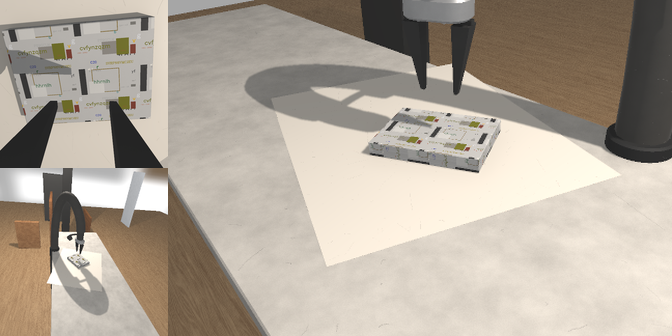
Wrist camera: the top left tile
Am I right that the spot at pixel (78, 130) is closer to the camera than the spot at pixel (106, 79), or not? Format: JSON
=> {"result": false}
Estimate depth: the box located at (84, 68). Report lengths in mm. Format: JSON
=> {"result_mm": 208}
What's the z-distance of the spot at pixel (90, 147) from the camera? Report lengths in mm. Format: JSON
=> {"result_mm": 280}
